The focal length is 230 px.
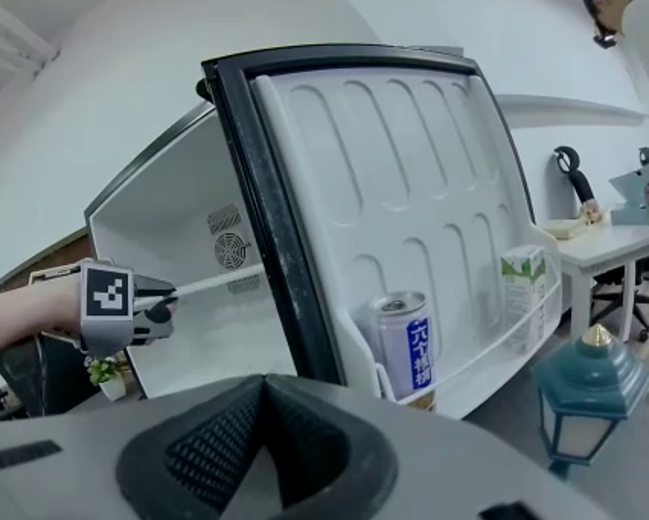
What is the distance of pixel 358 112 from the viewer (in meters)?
0.219

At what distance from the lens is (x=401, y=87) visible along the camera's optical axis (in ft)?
0.784

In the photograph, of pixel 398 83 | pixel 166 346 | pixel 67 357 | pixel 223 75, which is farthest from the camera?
pixel 67 357

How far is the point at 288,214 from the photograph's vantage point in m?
0.185

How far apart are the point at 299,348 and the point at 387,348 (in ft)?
0.240

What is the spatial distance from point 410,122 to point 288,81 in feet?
0.464

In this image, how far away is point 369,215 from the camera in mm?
222

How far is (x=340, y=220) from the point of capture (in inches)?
8.31

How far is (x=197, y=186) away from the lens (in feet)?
1.248

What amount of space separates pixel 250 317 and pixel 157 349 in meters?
0.221

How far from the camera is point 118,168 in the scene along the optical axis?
0.730m

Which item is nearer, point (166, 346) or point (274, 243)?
point (274, 243)

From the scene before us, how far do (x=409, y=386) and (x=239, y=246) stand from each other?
0.402 m

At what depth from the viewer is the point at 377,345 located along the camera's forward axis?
0.184 meters

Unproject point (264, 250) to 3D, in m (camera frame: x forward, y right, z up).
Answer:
(0.186, -0.050, 0.008)

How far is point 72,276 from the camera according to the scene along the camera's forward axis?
0.133 meters

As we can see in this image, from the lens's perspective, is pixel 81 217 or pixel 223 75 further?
pixel 81 217

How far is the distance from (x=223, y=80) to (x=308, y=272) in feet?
0.629

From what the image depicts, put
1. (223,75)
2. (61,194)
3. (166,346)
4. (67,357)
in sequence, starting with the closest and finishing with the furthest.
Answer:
(223,75), (166,346), (67,357), (61,194)

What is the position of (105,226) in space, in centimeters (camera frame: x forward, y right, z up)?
(33.2, -43.8, 7.0)

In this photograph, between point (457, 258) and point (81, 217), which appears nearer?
point (457, 258)

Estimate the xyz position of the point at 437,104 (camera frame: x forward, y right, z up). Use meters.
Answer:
(0.258, 0.152, 0.192)

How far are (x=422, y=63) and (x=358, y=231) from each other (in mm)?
248
